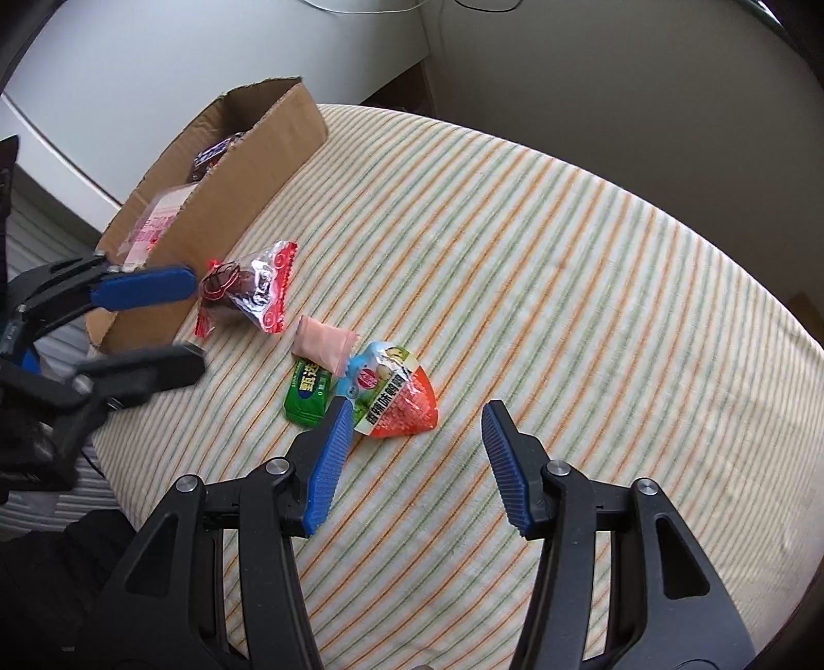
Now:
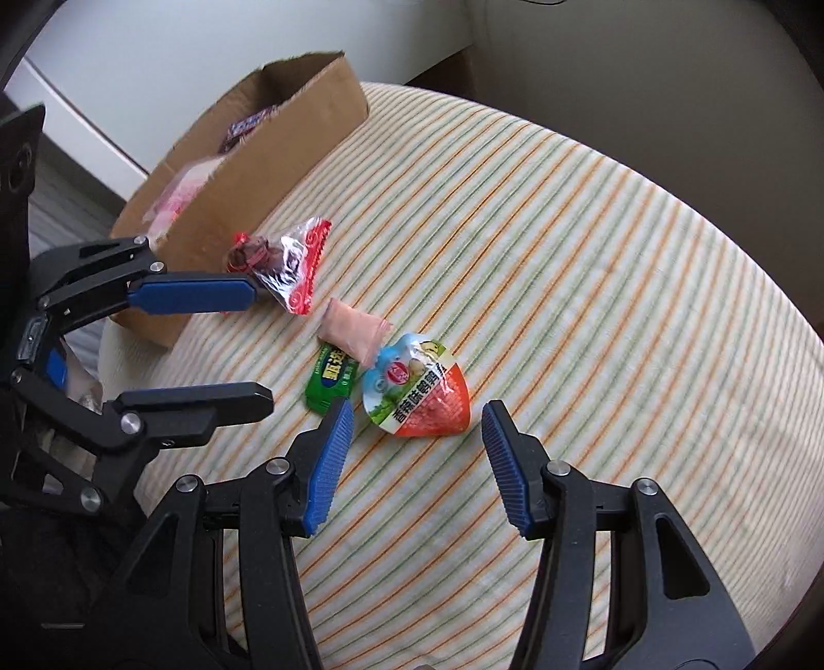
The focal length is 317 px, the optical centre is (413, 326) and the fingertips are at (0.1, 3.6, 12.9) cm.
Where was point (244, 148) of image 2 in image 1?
[212, 177]
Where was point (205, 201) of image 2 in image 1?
[178, 231]
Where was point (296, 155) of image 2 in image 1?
[261, 181]
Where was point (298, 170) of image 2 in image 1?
[264, 195]
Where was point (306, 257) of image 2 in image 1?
[276, 279]
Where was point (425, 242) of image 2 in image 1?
[385, 256]
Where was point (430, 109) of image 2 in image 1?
[386, 127]
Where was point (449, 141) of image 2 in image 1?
[404, 157]
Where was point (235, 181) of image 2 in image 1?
[205, 210]
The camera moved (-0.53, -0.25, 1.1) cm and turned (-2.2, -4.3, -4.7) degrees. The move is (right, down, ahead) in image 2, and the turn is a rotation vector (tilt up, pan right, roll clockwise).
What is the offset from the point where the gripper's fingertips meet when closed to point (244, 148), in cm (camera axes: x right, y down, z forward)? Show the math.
Same point in image 1: (212, 177)
Lens distortion: too large to triangulate
Depth ≈ 15.6 cm
Right of the camera ≈ -10.7 cm
Down from the camera ≈ -11.3 cm
From the fingertips = (right, down, depth) - fingertips = (-10.7, -11.3, 15.6) - (0.1, 3.6, 12.9) = (-10.8, -14.9, 2.7) cm
Between the fingers? no
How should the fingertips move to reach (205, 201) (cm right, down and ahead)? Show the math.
Same point in image 1: (178, 231)
Lens distortion: too large to triangulate
Depth ≈ 15.8 cm
Right of the camera ≈ -13.2 cm
Down from the camera ≈ -7.9 cm
From the fingertips = (right, down, depth) - fingertips = (-13.2, -7.9, 15.8) - (0.1, 3.6, 12.9) = (-13.3, -11.5, 2.9) cm
Between the fingers? no
